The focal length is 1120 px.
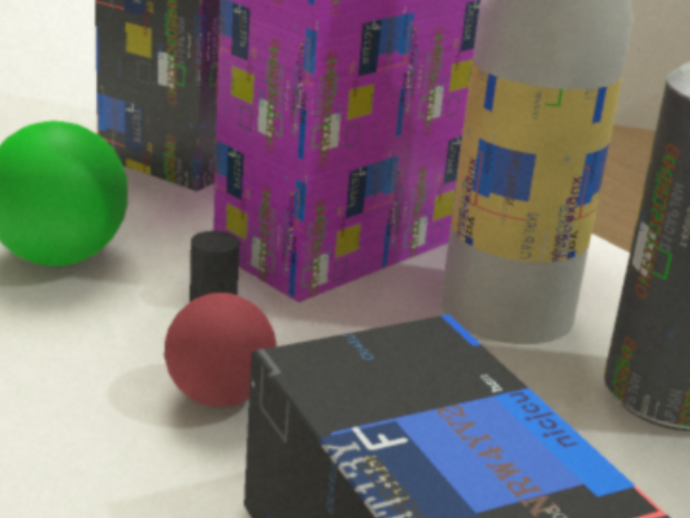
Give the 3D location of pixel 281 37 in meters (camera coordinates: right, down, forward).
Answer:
(-0.026, -0.092, 0.462)

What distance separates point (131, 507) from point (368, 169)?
0.643 feet

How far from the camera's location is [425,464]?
30.6 centimetres

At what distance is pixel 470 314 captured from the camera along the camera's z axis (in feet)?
1.607

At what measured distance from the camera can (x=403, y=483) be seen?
0.298m

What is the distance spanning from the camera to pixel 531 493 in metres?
0.299

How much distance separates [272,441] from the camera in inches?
13.57

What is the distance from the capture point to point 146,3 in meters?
0.573

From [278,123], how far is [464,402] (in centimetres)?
18.7

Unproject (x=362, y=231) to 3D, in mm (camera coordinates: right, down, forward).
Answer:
(8, -13, 516)

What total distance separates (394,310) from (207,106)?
0.529 feet

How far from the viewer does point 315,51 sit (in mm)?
450

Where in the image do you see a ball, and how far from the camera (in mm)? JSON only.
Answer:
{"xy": [55, 193], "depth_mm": 475}

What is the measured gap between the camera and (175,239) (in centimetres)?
54.9
